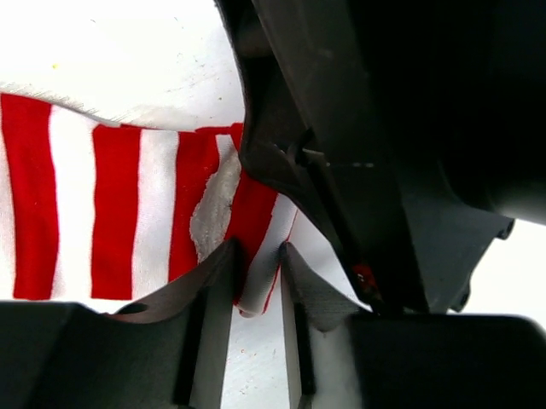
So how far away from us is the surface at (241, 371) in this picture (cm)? 18 centimetres
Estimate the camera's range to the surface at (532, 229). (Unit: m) 0.21 metres
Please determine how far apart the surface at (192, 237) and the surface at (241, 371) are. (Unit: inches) 3 inches
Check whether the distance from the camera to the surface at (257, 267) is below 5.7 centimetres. no
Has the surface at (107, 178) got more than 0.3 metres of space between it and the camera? no
